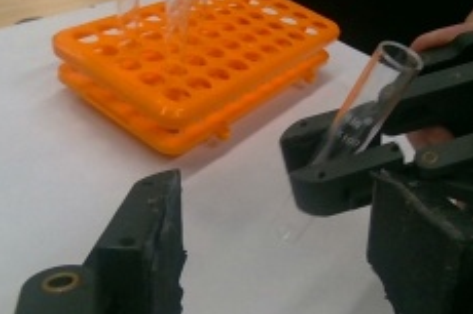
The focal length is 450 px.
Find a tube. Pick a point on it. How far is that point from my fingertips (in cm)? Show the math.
Where the fingertips would meet: at (271, 207), depth: about 11.2 cm
Tube: at (393, 66), depth: about 13.8 cm
Forward = object depth - fingertip depth = 13.8 - 11.2 = 2.6 cm
Right of the fingertips: about 4.0 cm
Down from the fingertips: about -4.3 cm
Distance = sqrt(forward^2 + right^2 + down^2) = sqrt(2.6^2 + 4.0^2 + (-4.3)^2) = 6.4 cm
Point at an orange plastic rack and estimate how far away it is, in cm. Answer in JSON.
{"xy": [173, 93], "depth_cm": 30.0}
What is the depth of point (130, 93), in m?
0.290
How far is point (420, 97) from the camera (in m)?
0.171
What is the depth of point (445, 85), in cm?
16.8
